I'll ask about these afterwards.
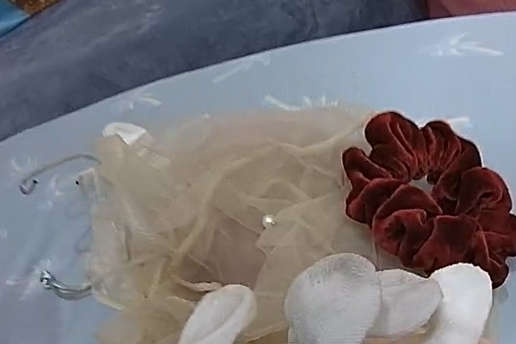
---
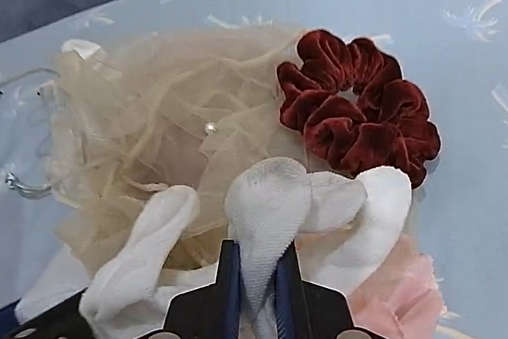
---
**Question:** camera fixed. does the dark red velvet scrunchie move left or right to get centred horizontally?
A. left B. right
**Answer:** A

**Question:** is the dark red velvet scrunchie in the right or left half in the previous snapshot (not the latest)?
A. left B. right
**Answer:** B

